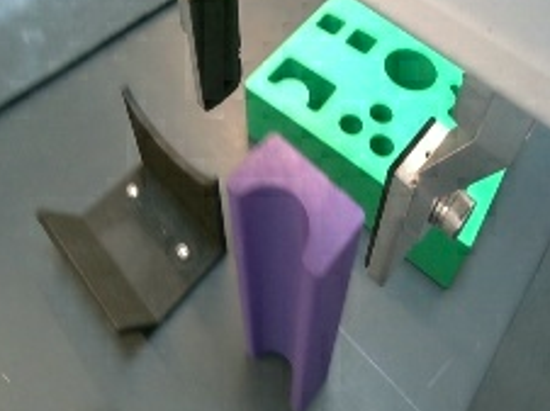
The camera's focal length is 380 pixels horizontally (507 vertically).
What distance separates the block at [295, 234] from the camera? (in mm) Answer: 193 millimetres.
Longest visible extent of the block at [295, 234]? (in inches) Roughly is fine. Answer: 6 inches.
